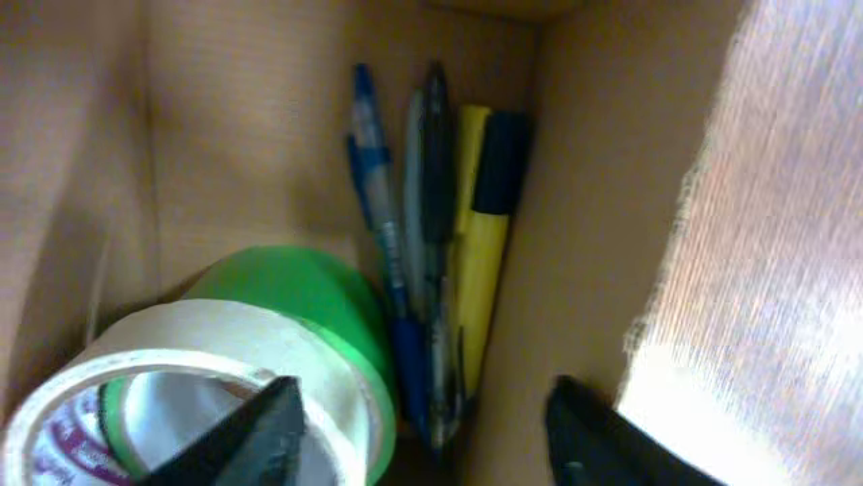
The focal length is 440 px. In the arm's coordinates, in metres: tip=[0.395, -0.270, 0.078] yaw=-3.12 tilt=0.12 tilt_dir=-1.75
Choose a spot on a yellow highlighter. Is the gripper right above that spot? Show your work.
Yellow highlighter: pixel (483, 243)
Going straight down, the gripper lands at: (426, 278)
Offset right in the image ≈ 0.019 m
Offset up in the image ≈ 0.015 m
Image right, in the arm's axes = (cos(yaw), sin(yaw)) = (cos(-3.12), sin(-3.12)) = (-1.000, -0.022)
Image up, in the arm's axes = (-sin(yaw), cos(yaw)) = (0.022, -1.000)
Move = offset right × image right + offset up × image up = 0.019 × (-1.000, -0.022) + 0.015 × (0.022, -1.000) = (-0.019, -0.015) m
New position = tip + move = (0.395, -0.270) + (-0.019, -0.015) = (0.376, -0.285) m
Length of the move = √((-0.019)² + (-0.015)²) = 0.024 m
Lined up (within 0.02 m)? 0.024 ≥ 0.02, so no
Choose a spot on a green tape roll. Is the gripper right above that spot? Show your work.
Green tape roll: pixel (304, 290)
Going straight down, the gripper lands at: (426, 278)
Offset right in the image ≈ -0.039 m
Offset up in the image ≈ 0.003 m
Image right, in the arm's axes = (cos(yaw), sin(yaw)) = (cos(-3.12), sin(-3.12)) = (-1.000, -0.022)
Image up, in the arm's axes = (-sin(yaw), cos(yaw)) = (0.022, -1.000)
Move = offset right × image right + offset up × image up = -0.039 × (-1.000, -0.022) + 0.003 × (0.022, -1.000) = (0.039, -0.002) m
New position = tip + move = (0.395, -0.270) + (0.039, -0.002) = (0.434, -0.272) m
Length of the move = √(0.039² + (-0.002)²) = 0.039 m
Lined up (within 0.02 m)? 0.039 ≥ 0.02, so no
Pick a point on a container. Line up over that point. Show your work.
Container: pixel (243, 149)
Going straight down, the gripper lands at: (426, 278)
Offset right in the image ≈ -0.067 m
Offset up in the image ≈ 0.042 m
Image right, in the arm's axes = (cos(yaw), sin(yaw)) = (cos(-3.12), sin(-3.12)) = (-1.000, -0.022)
Image up, in the arm's axes = (-sin(yaw), cos(yaw)) = (0.022, -1.000)
Move = offset right × image right + offset up × image up = -0.067 × (-1.000, -0.022) + 0.042 × (0.022, -1.000) = (0.068, -0.041) m
New position = tip + move = (0.395, -0.270) + (0.068, -0.041) = (0.463, -0.311) m
Length of the move = √(0.068² + (-0.041)²) = 0.079 m
Already lined up (within 0.02 m)? 0.079 ≥ 0.02, so no
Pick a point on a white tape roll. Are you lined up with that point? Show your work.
White tape roll: pixel (175, 365)
Going straight down, the gripper lands at: (426, 278)
Offset right in the image ≈ -0.057 m
Offset up in the image ≈ 0.004 m
Image right, in the arm's axes = (cos(yaw), sin(yaw)) = (cos(-3.12), sin(-3.12)) = (-1.000, -0.022)
Image up, in the arm's axes = (-sin(yaw), cos(yaw)) = (0.022, -1.000)
Move = offset right × image right + offset up × image up = -0.057 × (-1.000, -0.022) + 0.004 × (0.022, -1.000) = (0.057, -0.003) m
New position = tip + move = (0.395, -0.270) + (0.057, -0.003) = (0.452, -0.273) m
Length of the move = √(0.057² + (-0.003)²) = 0.057 m
Lined up (within 0.02 m)? 0.057 ≥ 0.02, so no
